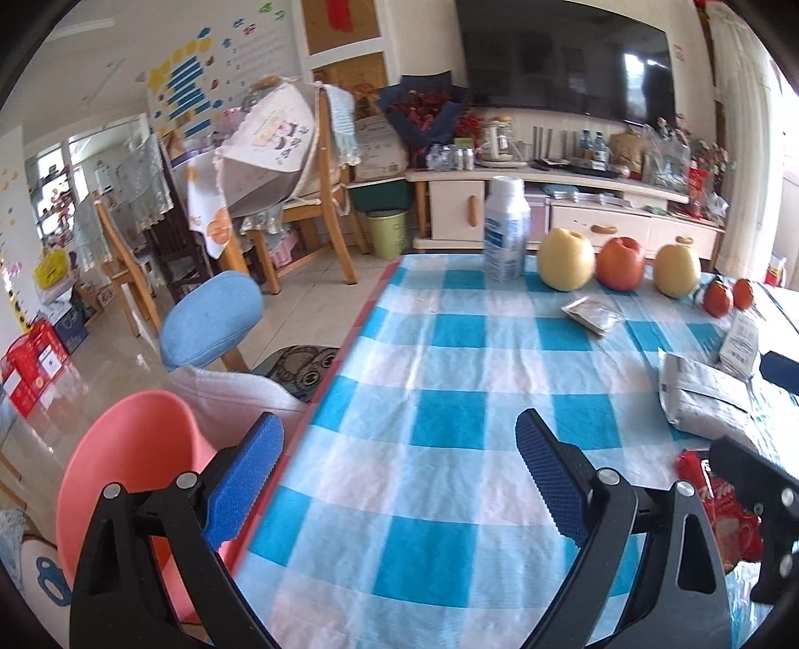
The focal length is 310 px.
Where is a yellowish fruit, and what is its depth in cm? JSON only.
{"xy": [567, 262], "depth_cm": 32.2}
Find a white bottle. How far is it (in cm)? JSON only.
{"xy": [506, 206], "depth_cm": 33.1}
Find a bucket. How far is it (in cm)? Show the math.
Position in the image: (389, 233)
Edge pixels: (371, 236), (407, 234)
Apparent size = sqrt((407 - 371)^2 + (236 - 234)^2) = 36 px
Actual size ≈ 18.0 cm
Depth = focal length * actual size / apparent size = 310 * 18.0 / 36 = 155.0 cm
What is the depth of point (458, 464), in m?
0.199
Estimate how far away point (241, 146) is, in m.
0.814
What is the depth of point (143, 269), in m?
1.132
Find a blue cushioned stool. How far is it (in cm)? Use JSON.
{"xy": [206, 325], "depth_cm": 46.7}
